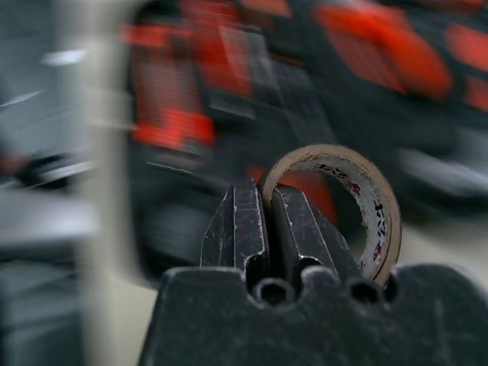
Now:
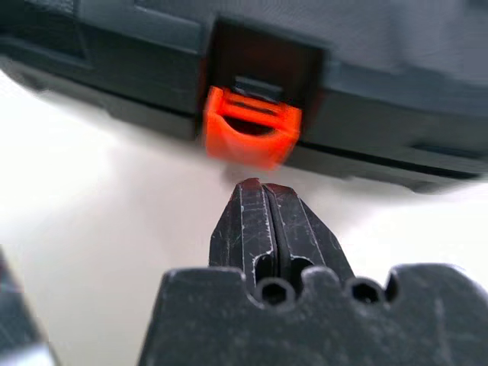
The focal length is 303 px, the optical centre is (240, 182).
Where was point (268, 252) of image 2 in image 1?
on the gripper
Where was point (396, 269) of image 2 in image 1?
on the gripper
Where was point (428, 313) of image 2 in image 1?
on the gripper
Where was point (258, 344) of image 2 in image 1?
on the gripper
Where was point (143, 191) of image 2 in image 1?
hidden
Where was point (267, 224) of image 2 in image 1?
on the gripper
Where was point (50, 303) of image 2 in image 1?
out of view
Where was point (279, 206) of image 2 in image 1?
on the gripper
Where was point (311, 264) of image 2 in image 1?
on the gripper
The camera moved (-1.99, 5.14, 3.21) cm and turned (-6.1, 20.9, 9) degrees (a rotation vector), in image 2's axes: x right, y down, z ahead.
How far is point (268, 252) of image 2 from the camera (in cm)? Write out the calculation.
In image 1: it moves with the camera, so can't triangulate
Depth ≈ 6.3 cm
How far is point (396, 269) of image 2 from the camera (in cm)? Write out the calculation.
In image 1: it moves with the camera, so can't triangulate
Depth ≈ 5.3 cm
